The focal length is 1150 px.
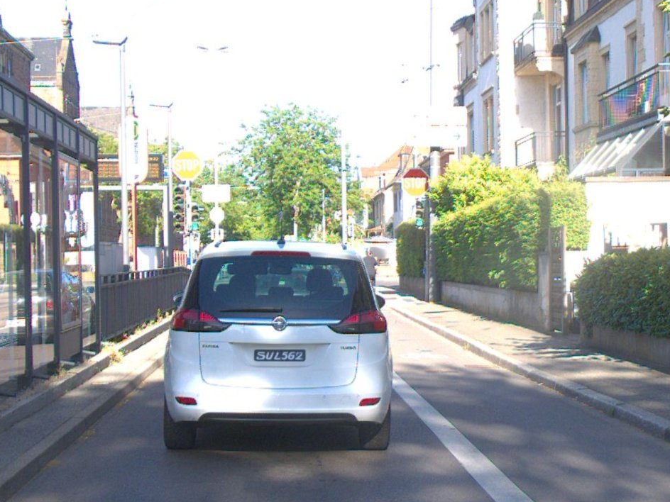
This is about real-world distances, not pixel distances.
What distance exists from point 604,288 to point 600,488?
9.79 m

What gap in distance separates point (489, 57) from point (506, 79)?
2.35 m

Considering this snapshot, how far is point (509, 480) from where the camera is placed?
309 inches

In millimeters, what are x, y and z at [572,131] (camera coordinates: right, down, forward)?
(8074, -3886, 38685)

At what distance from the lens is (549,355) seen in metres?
16.7

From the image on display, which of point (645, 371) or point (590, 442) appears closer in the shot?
point (590, 442)

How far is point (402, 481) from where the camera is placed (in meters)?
7.87

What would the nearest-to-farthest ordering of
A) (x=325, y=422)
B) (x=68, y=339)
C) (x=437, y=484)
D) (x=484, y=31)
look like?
(x=437, y=484) → (x=325, y=422) → (x=68, y=339) → (x=484, y=31)

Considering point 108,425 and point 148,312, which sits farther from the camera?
point 148,312

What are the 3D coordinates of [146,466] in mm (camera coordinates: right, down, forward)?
(-1368, 1498, 8421)

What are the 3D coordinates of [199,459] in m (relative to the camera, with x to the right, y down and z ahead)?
(-1.01, 1.48, 8.58)

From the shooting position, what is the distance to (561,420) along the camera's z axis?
10.9 m

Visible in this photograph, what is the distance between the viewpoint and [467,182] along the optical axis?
3196 cm

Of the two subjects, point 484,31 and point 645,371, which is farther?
point 484,31

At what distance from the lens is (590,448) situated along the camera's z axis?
9.25 m

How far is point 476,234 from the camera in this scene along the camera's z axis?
27815 mm

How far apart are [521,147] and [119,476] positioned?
117 feet

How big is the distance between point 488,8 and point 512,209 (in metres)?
22.7

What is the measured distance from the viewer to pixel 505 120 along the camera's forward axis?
138ft

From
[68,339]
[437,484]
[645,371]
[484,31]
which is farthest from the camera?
[484,31]

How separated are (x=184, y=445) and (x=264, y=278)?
147 cm

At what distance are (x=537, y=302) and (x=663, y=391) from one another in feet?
32.7

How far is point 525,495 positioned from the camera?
7.32 meters
